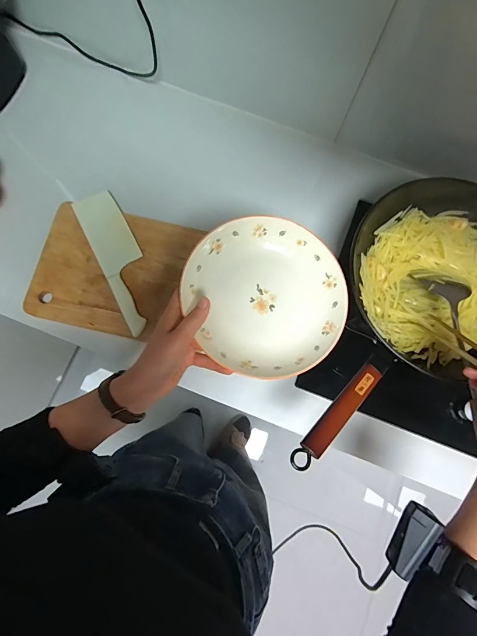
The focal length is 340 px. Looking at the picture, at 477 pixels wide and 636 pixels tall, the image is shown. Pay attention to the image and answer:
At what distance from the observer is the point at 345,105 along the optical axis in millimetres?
1010

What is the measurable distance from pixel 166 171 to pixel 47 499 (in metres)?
1.175

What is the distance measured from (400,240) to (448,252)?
8.5 cm

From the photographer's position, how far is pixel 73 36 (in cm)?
79.5

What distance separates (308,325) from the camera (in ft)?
1.441

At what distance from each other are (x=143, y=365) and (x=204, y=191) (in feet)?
3.750

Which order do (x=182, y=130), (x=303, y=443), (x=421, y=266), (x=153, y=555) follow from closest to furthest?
(x=153, y=555)
(x=303, y=443)
(x=421, y=266)
(x=182, y=130)

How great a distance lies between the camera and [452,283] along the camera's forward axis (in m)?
0.566

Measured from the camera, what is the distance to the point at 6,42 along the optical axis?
731 mm

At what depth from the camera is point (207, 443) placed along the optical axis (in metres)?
1.540

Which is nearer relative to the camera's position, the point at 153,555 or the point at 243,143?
the point at 153,555

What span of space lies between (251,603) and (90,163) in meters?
1.229

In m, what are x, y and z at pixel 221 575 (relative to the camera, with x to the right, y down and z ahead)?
(-0.019, 0.291, 0.381)

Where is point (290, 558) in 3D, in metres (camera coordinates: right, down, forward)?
(0.110, 0.512, 0.716)

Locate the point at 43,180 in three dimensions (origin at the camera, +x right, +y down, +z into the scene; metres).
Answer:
(-0.617, -0.436, 1.064)

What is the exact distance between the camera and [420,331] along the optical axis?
575mm

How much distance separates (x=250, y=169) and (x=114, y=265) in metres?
0.862

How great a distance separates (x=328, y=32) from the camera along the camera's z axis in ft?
2.812

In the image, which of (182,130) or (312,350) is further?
(182,130)

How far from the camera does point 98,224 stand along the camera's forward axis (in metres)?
0.690

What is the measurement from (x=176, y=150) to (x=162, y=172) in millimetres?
94

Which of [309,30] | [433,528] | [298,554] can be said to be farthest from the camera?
[309,30]

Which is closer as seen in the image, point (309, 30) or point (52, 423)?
point (52, 423)
